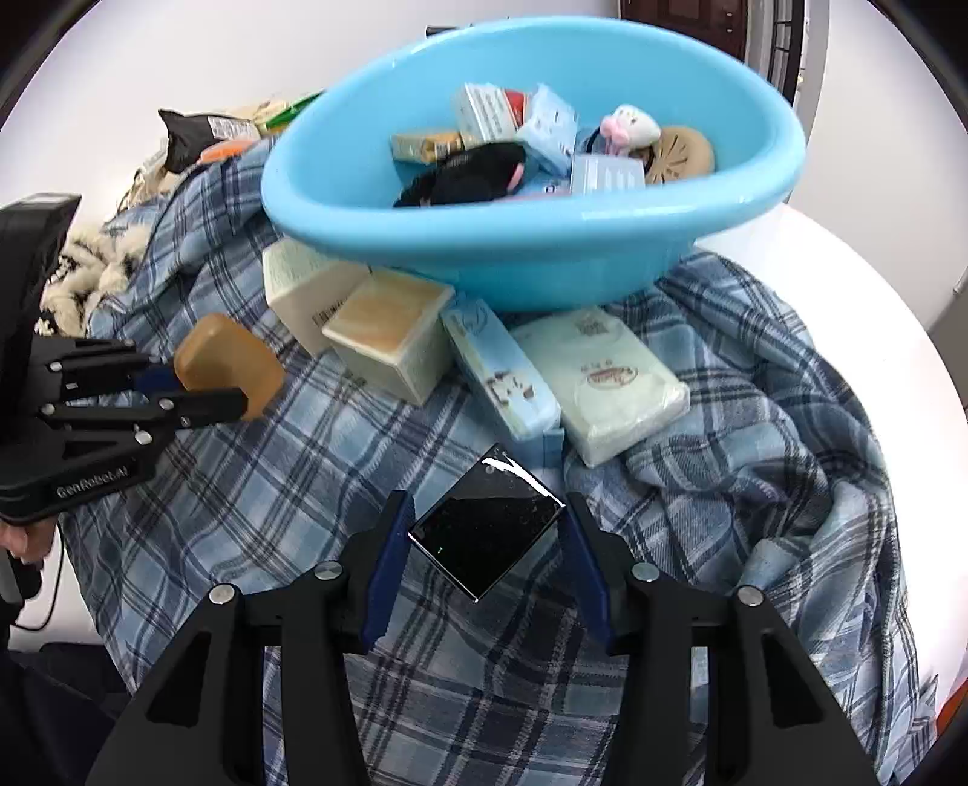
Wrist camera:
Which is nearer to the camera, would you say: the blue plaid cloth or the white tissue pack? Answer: white tissue pack
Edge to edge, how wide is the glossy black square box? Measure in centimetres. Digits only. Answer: 4.1
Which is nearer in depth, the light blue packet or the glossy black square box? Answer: glossy black square box
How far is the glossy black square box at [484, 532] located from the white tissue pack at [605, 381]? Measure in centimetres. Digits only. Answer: 7.7
